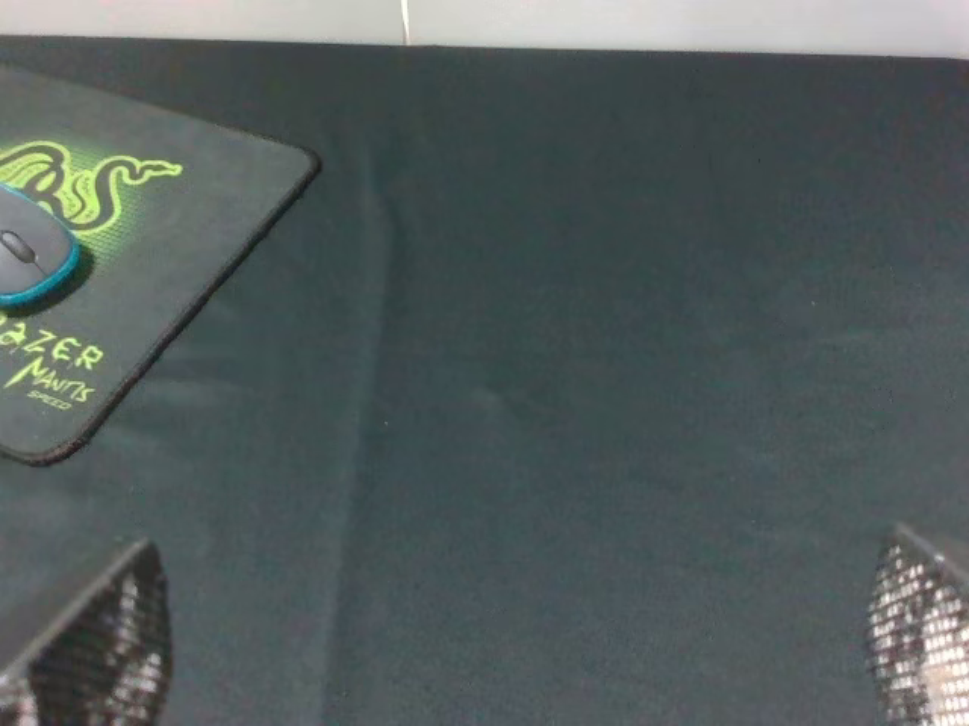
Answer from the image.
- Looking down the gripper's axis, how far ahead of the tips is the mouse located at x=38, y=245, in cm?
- 36.8 centimetres.
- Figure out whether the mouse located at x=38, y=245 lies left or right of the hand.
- Left.
